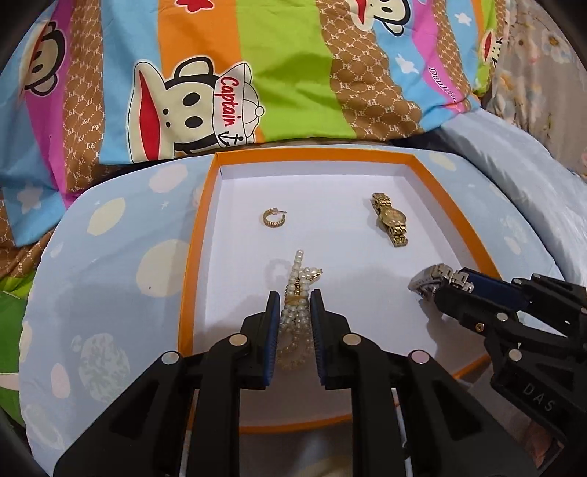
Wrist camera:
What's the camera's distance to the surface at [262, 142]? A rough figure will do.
About 31 centimetres from the camera.

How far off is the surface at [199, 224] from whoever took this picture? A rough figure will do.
14 centimetres.

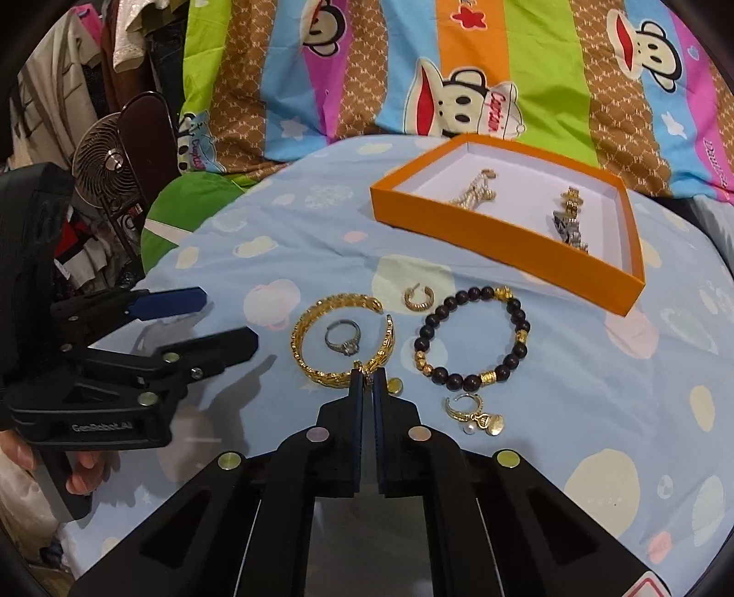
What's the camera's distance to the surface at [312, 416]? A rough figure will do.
About 13 centimetres from the camera.

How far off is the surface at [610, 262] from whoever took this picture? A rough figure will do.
16 centimetres.

